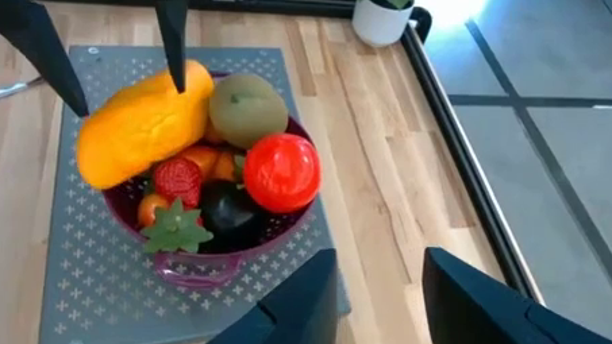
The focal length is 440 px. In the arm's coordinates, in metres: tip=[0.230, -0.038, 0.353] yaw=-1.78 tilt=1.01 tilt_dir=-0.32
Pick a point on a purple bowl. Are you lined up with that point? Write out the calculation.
Purple bowl: at (210, 261)
Spot straight below the gripper: below the picture
Gap right in the picture ≈ -0.070 m
Gap up in the picture ≈ 0.080 m
Picture right, in the arm's axes = (cos(yaw), sin(yaw)) = (cos(-1.78), sin(-1.78)) = (-0.208, -0.978)
Picture up, in the arm's axes = (-sin(yaw), cos(yaw)) = (0.978, -0.208)
Move = gap right · picture right + gap up · picture up = -0.070 · (-0.208, -0.978) + 0.080 · (0.978, -0.208) = (0.093, 0.052) m
Goal = tip + move = (0.230, -0.038) + (0.093, 0.052) = (0.323, 0.014) m
Length of the move = √(0.093² + 0.052²) = 0.107 m
Lined up (within 0.02 m)? 0.107 ≥ 0.02, so no
